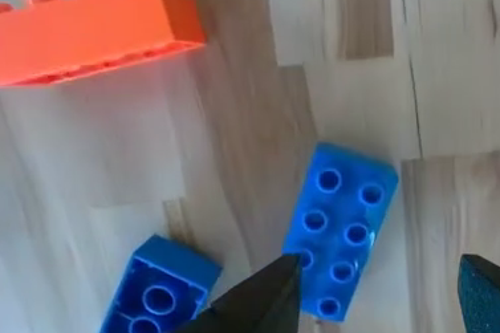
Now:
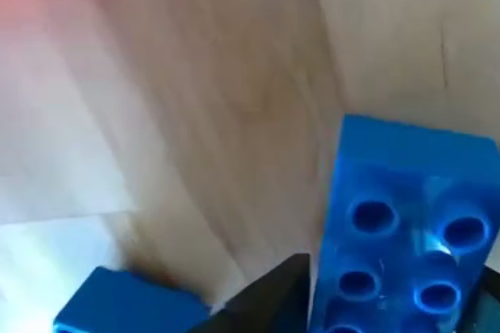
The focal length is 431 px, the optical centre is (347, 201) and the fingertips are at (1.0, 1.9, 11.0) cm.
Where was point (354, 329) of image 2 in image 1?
[308, 253]
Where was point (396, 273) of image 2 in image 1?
[335, 218]
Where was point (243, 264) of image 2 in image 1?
[246, 237]
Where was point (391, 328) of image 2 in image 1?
[330, 257]
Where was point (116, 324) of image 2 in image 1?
[168, 262]
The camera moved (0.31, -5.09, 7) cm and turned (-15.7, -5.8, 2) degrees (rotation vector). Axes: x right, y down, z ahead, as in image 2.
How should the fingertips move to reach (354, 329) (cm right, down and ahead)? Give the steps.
Match in image 1: (308, 253)
Lens distortion: small
Corrected for the turn = (308, 253) rotated by (15.7, 5.8, -2) degrees = (352, 135)
Shift in y = 135 − 329 = -194 px
Pixels from centre = 135 − 201 = -66 px
Depth = (focal length × move down − pixels from centre × move ahead) / shift = (431 × (-5.09) − (-66) × 7) / (-194) = (-2193.79 − (-462)) / (-194) = -1731.79 / (-194) = 8.9 cm
Right of the camera = (x − centre x) × depth / focal length = (354 − 347) × 8.9 / 431 = 0.1 cm
Down from the camera = (y − centre y) × depth / focal length = (329 − 201) × 8.9 / 431 = 2.6 cm
Offset = (right, down, depth) − fingertips = (0.1, 2.6, 8.9) − (1.0, 1.9, 11.0) = (-0.9, 0.7, -2.1) cm
Between the fingers? yes
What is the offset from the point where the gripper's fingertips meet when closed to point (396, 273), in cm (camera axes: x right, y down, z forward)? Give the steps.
Match in image 1: (335, 218)
Lens distortion: small
Corrected for the turn = (335, 218) rotated by (15.7, 5.8, -2) degrees = (378, 97)
Shift in y = 97 − 273 = -176 px
Pixels from centre = 97 − 201 = -104 px
Depth = (focal length × move down − pixels from centre × move ahead) / shift = (431 × (-5.09) − (-104) × 7) / (-176) = (-2193.79 − (-728)) / (-176) = -1465.79 / (-176) = 8.3 cm
Right of the camera = (x − centre x) × depth / focal length = (396 − 347) × 8.3 / 431 = 0.9 cm
Down from the camera = (y − centre y) × depth / focal length = (273 − 201) × 8.3 / 431 = 1.4 cm
Offset = (right, down, depth) − fingertips = (0.9, 1.4, 8.3) − (1.0, 1.9, 11.0) = (-0.1, -0.5, -2.7) cm
Between the fingers? maybe
